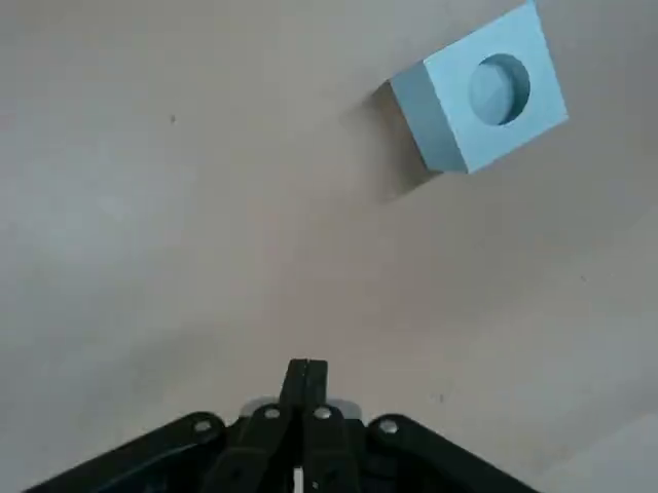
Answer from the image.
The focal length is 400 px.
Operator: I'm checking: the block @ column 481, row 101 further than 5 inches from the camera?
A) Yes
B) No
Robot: A
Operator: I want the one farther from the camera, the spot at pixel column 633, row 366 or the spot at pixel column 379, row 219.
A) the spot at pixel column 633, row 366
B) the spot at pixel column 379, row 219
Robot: A
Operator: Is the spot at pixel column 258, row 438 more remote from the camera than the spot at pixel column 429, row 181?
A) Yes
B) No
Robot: B
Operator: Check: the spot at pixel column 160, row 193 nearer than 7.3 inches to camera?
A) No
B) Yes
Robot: A
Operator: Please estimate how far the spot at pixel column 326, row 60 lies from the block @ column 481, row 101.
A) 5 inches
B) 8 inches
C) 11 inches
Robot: A
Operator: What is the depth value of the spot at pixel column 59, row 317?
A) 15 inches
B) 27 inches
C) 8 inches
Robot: A
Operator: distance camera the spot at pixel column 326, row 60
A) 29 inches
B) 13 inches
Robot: B
